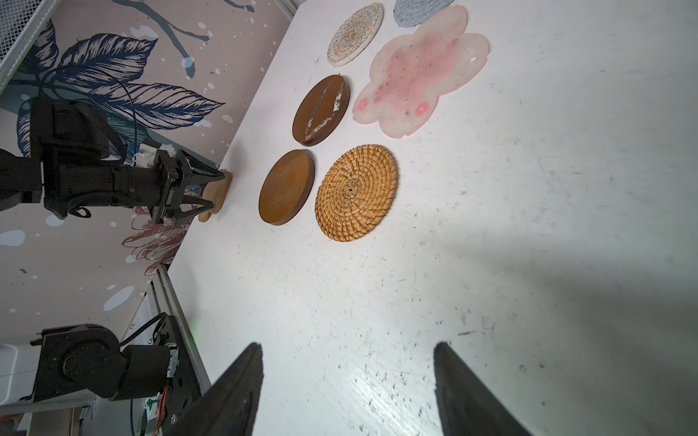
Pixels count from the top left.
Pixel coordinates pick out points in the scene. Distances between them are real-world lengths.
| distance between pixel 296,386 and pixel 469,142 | 256 millimeters |
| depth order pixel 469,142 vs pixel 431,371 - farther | pixel 469,142 |
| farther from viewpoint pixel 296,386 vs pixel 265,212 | pixel 265,212 |
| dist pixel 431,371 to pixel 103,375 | 385 millimeters |
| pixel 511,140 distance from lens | 185 millimeters |
